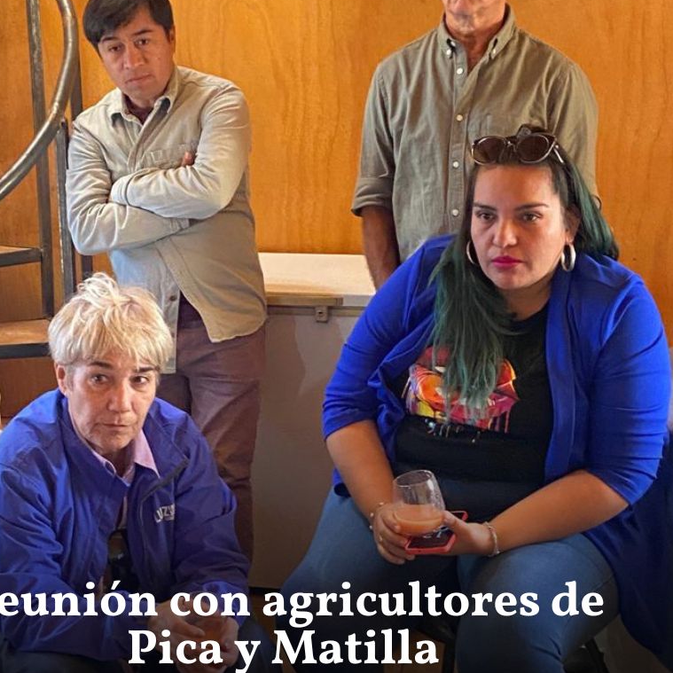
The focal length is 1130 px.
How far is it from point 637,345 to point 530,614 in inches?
15.0

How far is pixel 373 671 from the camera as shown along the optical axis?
1.56 meters

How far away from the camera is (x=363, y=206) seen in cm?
202

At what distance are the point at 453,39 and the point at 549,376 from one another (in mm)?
665

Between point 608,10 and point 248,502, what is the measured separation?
1.26 metres

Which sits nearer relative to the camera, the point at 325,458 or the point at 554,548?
the point at 554,548

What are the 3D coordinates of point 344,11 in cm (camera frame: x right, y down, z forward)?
(2, -70, 243)

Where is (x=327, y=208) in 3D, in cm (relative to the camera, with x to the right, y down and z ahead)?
(-2, -29, 255)

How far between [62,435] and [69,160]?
76 cm

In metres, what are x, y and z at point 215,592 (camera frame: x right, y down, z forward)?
(-0.16, 0.34, 1.50)

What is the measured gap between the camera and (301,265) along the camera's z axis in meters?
2.45

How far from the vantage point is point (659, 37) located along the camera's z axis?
239 centimetres

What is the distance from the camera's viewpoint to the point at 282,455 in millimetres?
2285

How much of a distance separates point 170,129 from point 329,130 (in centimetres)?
58

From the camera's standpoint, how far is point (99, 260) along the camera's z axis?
8.36 ft

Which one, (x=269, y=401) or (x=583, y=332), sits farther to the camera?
(x=269, y=401)

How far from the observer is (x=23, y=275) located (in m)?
2.45

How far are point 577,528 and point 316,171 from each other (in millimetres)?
1228

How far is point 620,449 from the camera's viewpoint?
1.53 metres

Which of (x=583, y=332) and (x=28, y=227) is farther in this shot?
(x=28, y=227)

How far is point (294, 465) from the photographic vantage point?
2.28 meters
